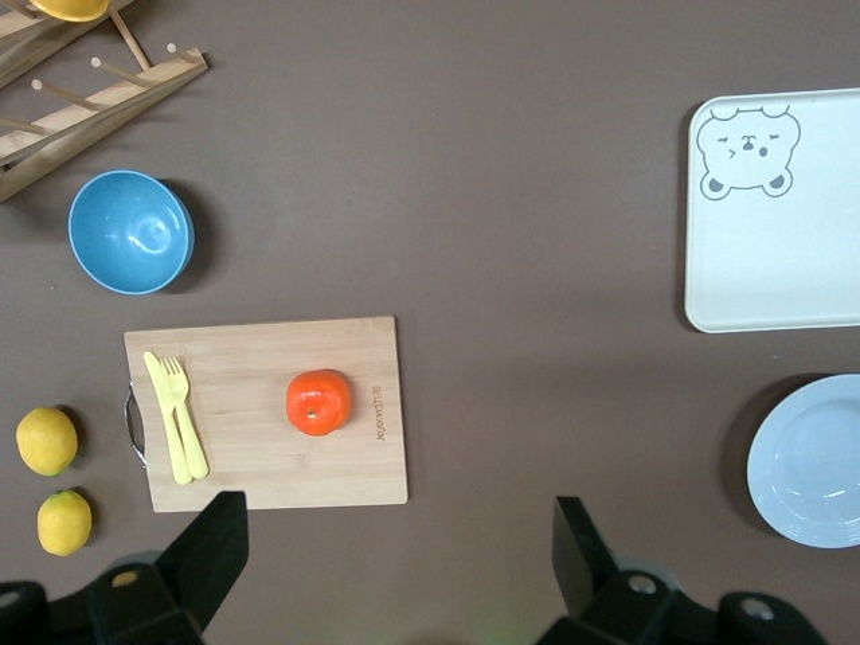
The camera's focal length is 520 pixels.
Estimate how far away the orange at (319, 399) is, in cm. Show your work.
Real span ~ 7.4 cm
Opposite edges: (319, 370), (319, 436)
Apparent span = 436 - 370 = 66 px
Depth = focal length * real span / apparent span = 520 * 7.4 / 66 = 58.3 cm
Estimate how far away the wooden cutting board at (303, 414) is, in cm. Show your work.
Real span ~ 32.3 cm
Opposite edges: (143, 423), (400, 409)
Apparent span = sqrt((400 - 143)**2 + (423 - 409)**2) = 257 px
Depth = focal length * real span / apparent span = 520 * 32.3 / 257 = 65.4 cm
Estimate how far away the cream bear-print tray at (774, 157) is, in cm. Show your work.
Real span ~ 26.7 cm
Opposite edges: (772, 94), (772, 328)
Apparent span = 328 - 94 = 234 px
Depth = focal length * real span / apparent span = 520 * 26.7 / 234 = 59.3 cm
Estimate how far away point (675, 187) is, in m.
0.600
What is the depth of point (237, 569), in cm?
14.3
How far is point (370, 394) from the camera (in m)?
0.634
